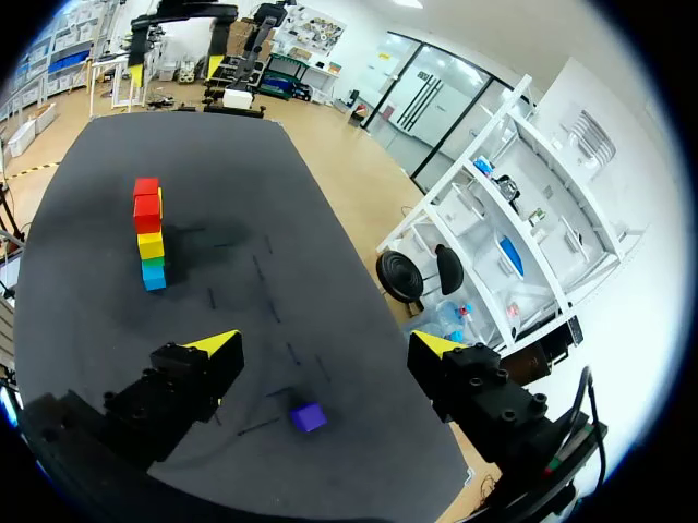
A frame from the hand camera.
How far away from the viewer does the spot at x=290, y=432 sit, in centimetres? Approximately 21.9 cm
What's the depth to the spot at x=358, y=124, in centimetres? Approximately 333.4 cm
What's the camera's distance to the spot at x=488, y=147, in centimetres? Approximately 125.0 cm
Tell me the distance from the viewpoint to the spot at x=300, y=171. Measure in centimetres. Approximately 56.4 cm
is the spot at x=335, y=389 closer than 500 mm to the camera Yes
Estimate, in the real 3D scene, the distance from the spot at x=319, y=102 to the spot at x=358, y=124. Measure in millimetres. Approximately 828 mm
